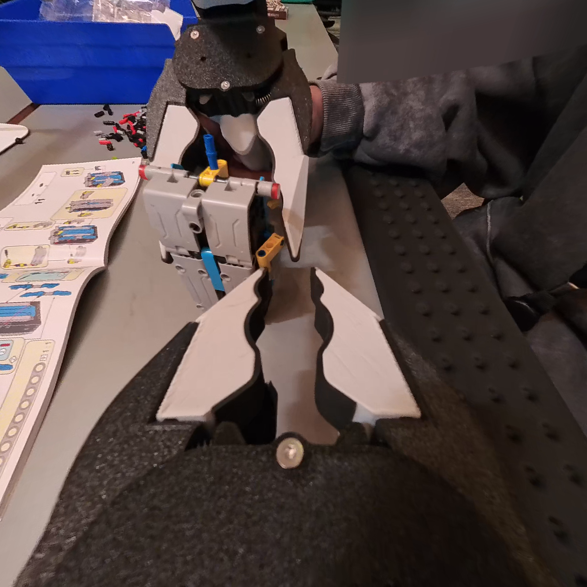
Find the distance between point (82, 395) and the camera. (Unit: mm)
175
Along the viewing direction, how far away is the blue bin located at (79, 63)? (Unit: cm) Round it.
39
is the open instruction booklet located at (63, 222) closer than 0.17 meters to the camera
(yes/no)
no
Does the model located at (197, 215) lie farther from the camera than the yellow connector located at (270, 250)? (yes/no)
no
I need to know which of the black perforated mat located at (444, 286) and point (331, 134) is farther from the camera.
point (331, 134)
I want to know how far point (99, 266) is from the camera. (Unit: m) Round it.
0.23
